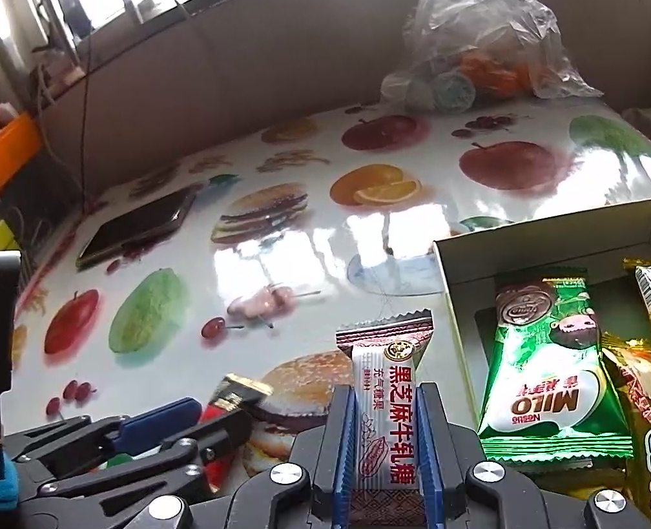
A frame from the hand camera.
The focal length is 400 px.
Query: What is the depth value of the spot at (197,4)?
Options: 0.233m | 0.460m
Result: 0.460m
Query: What is the depth value of the spot at (517,152)?
Options: 0.308m | 1.459m | 0.670m | 3.176m
Result: 0.308m
Query: What is the depth value of the spot at (177,106)?
Options: 1.084m | 0.766m | 1.533m | 0.542m
Result: 0.542m
Query: What is the depth value of the spot at (484,238)?
Options: 0.041m | 0.090m | 0.198m
Result: 0.198m
Query: What is the depth value of the spot at (425,10)?
Options: 0.172m | 0.678m | 0.342m | 1.344m
Result: 0.342m
